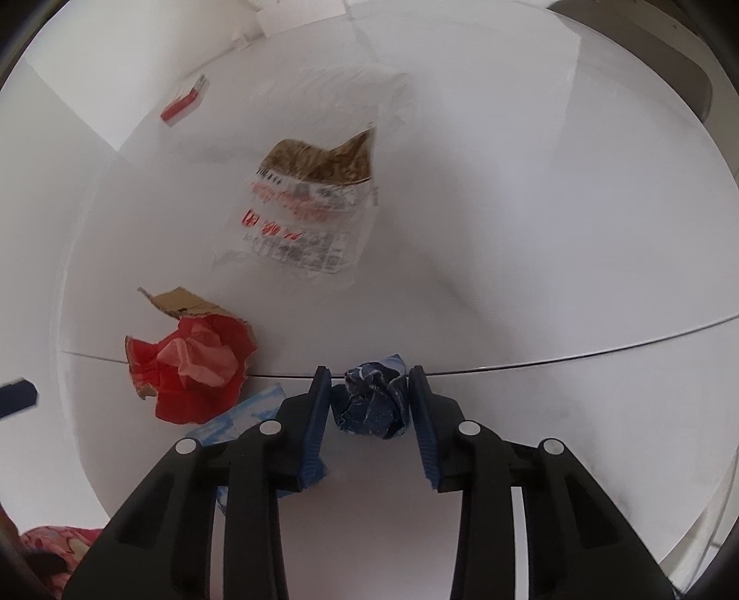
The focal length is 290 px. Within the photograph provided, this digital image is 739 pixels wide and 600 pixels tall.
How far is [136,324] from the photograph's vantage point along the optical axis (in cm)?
19.9

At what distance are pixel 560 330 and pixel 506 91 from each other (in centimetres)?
21.7

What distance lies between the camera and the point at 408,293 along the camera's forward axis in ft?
0.489

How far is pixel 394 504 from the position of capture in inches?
4.61

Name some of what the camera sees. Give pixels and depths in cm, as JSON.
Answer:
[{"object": "white table", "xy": [508, 230], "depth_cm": 14.6}, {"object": "crumpled dark blue paper ball", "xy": [372, 401], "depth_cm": 10.7}]

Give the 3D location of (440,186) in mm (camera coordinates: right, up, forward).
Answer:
(45, 74, 165)

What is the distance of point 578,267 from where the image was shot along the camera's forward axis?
129 mm

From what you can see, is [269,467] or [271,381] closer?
[269,467]

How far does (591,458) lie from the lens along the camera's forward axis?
9.8 cm

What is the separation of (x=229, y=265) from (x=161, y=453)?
160 millimetres

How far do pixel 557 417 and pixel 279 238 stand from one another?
0.185m

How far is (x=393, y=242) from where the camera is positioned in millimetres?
160

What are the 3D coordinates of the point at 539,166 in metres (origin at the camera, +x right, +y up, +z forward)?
(0.116, 0.094, 0.154)

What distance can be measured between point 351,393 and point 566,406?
10.7 centimetres

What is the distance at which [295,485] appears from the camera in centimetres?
6.4

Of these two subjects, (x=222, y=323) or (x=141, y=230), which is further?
(x=141, y=230)

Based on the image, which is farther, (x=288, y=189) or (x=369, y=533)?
(x=288, y=189)

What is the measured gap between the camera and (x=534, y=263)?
5.40 inches
